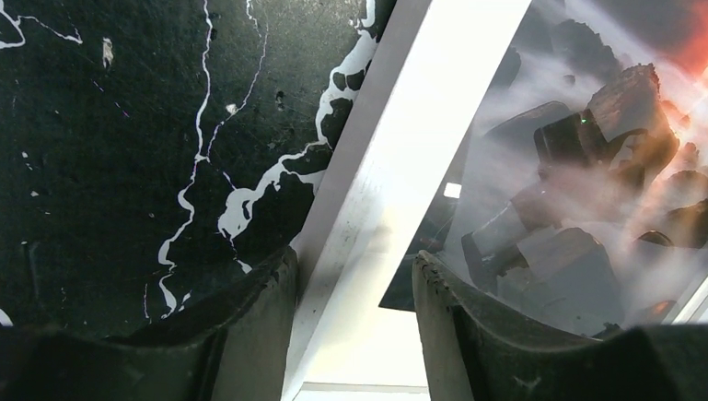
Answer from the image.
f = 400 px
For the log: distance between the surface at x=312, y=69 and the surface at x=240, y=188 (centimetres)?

4.9 cm.

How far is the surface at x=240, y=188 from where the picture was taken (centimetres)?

14.4 cm.

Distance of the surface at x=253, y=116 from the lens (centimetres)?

13.6 cm.

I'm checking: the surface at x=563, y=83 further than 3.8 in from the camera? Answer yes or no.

Yes.

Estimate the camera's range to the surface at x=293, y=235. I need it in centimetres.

15.9 cm.

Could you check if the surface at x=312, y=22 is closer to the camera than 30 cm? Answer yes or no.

Yes.

